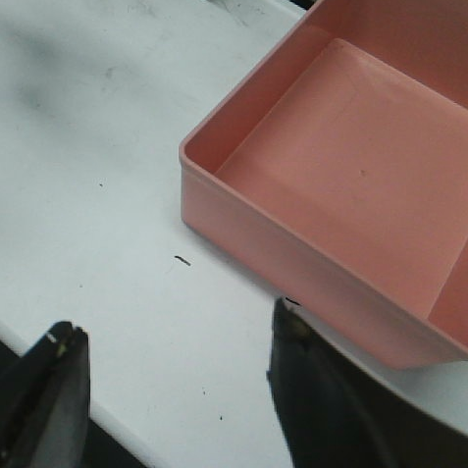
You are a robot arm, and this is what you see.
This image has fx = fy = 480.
Query: Where's the pink bin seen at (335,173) relative to the claw, left or right? Reply in plain English.
Result: Relative to the gripper, the pink bin is on the right.
Query: Depth to the pink bin, please. Reply in plain English.
Result: The estimated depth of the pink bin from the camera is 45.9 centimeters.
